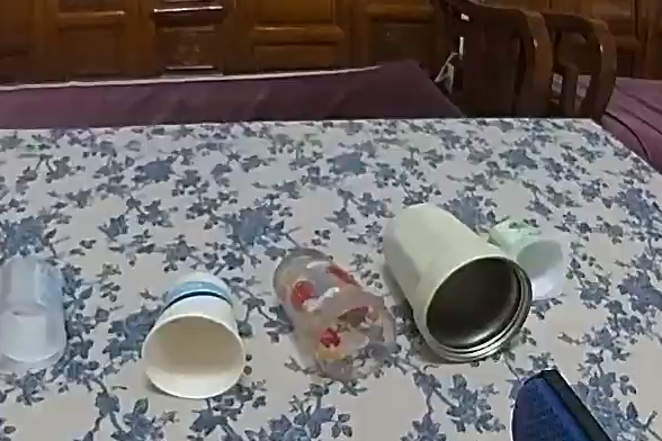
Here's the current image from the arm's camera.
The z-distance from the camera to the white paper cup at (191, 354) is 47.1 cm.
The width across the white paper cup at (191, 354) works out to 6.6 cm.
